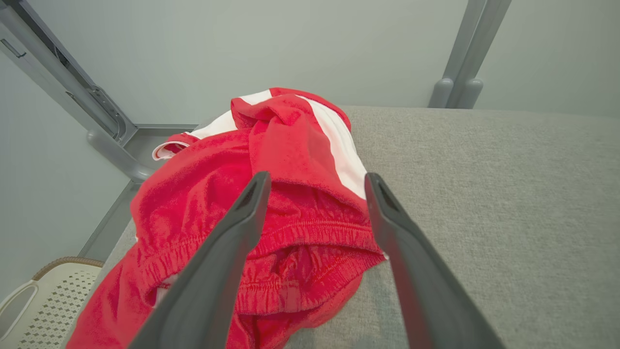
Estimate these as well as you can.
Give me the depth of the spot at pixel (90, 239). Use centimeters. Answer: The spot at pixel (90, 239) sits about 53.8 cm away.
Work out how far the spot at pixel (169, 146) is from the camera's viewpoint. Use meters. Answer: About 0.253 m.
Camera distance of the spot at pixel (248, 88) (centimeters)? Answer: It's about 64.3 cm away.
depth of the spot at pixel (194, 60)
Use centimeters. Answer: It's about 59.9 cm away.
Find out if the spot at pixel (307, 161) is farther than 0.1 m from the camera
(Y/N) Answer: Y
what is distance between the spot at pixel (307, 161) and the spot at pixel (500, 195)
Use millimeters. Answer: Just about 186 mm.
